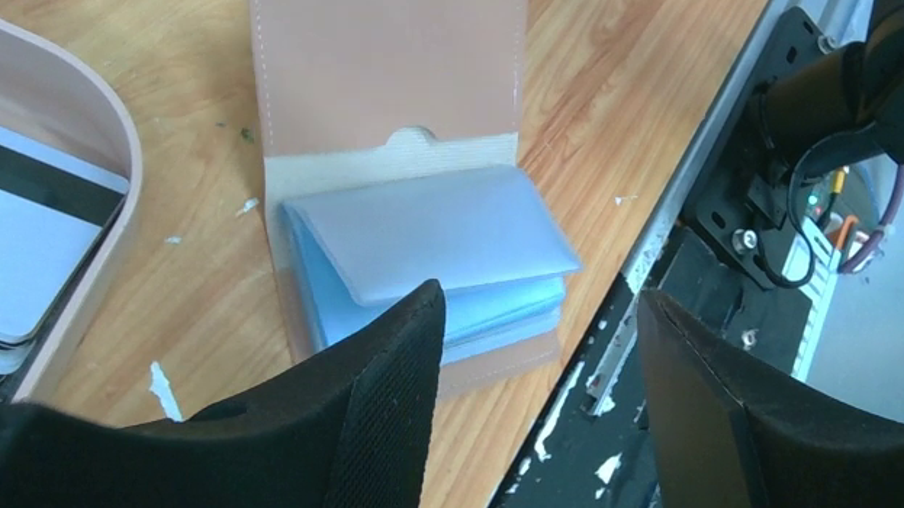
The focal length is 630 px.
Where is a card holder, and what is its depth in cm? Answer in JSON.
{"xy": [459, 228], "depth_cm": 23.0}
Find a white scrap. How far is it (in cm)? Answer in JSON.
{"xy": [160, 388], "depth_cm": 19.1}
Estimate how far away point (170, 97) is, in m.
0.21
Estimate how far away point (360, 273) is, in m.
0.20
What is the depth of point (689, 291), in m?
0.32
